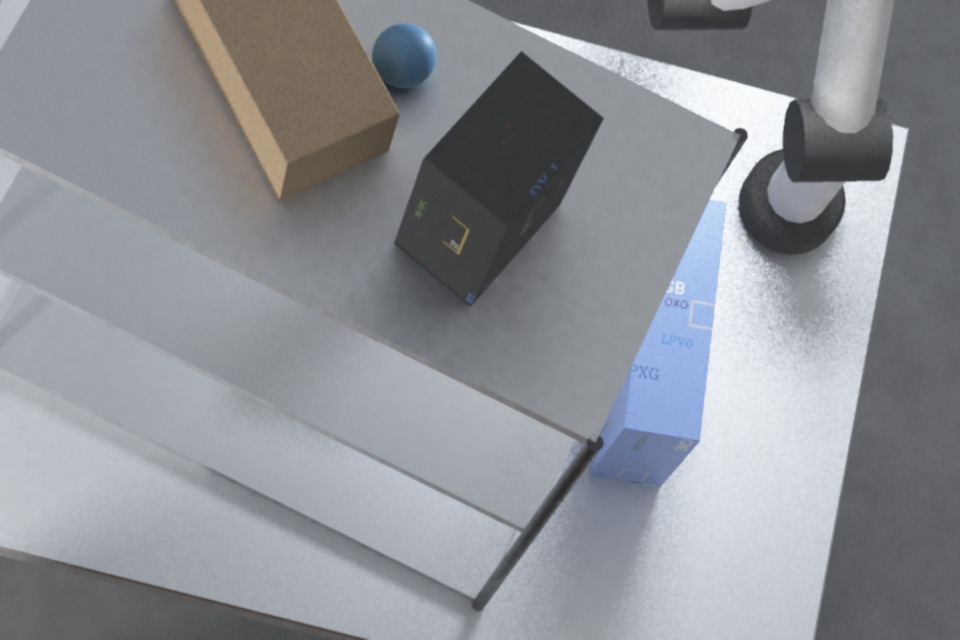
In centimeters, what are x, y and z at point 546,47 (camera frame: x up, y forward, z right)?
(18.5, 180.7, 4.5)

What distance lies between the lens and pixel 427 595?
87.66 inches

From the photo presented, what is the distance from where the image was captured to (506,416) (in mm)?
1997

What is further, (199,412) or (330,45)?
(199,412)

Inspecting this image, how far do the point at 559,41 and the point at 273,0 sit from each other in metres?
0.71

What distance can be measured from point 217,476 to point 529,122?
710 millimetres

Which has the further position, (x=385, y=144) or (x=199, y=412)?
(x=199, y=412)

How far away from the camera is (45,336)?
2.23 meters

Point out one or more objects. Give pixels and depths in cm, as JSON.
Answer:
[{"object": "box", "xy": [496, 178], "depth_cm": 160.2}]

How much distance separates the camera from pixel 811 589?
2276 mm

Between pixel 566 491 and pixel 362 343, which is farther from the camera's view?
pixel 362 343

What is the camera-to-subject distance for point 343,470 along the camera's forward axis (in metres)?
2.23

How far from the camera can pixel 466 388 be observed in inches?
78.70

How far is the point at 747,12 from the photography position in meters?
2.21

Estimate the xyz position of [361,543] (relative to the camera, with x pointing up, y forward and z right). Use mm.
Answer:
(-186, 2221, -99)

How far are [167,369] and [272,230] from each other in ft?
1.72

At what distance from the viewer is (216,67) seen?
5.719 feet

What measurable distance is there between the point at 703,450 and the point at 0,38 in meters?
0.71
